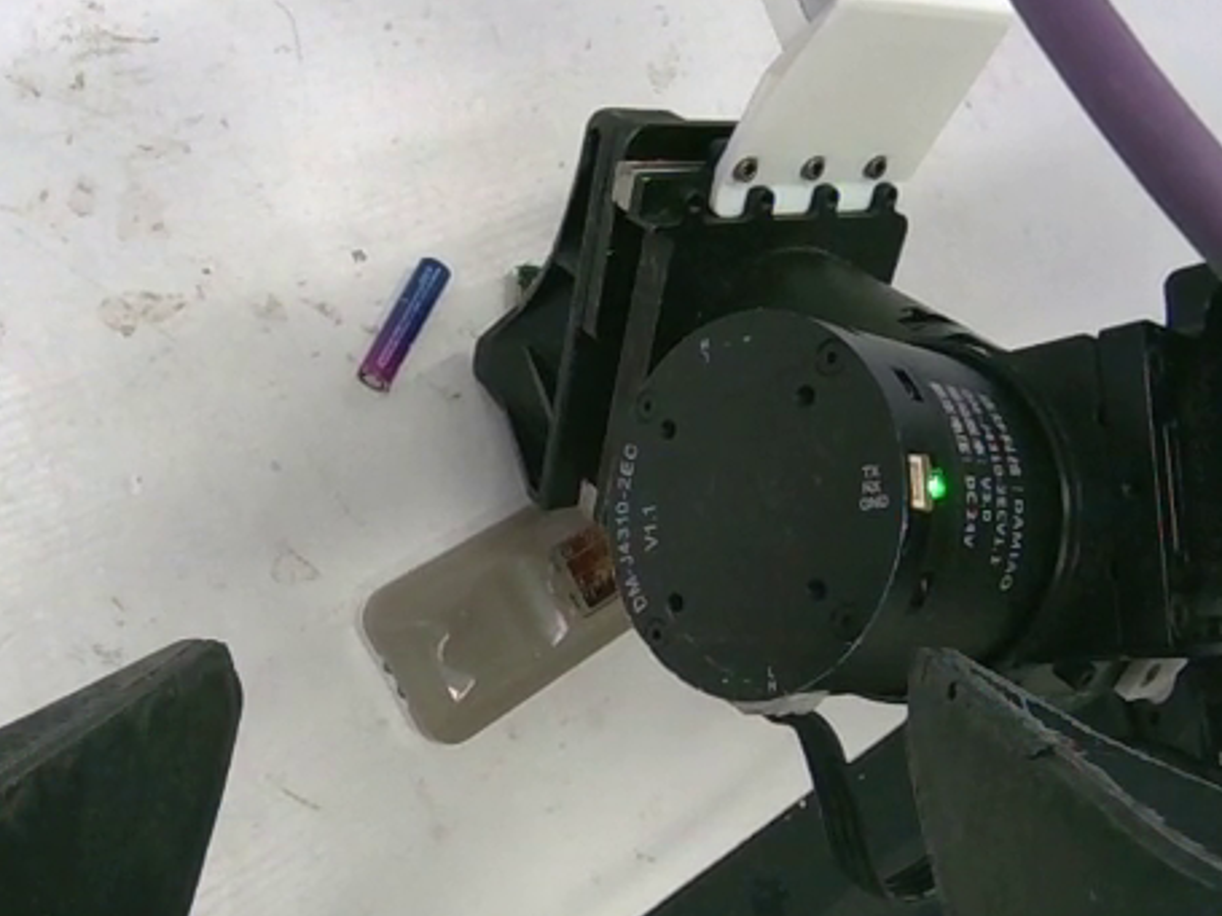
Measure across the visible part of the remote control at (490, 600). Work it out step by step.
Actual size ≈ 4.8 cm
Endpoints: (458, 543), (540, 688)
Size in the image = sqrt((540 - 458)^2 + (688 - 543)^2) = 167 px
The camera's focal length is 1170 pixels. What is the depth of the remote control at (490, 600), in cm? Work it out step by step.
Depth = focal length * actual size / size in the image = 1170 * 4.8 / 167 = 33.6 cm
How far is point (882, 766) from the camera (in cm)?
42.9
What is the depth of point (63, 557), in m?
0.295
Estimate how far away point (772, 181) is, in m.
0.252
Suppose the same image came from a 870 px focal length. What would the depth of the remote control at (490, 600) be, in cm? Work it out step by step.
Depth = focal length * actual size / size in the image = 870 * 4.8 / 167 = 25.0 cm
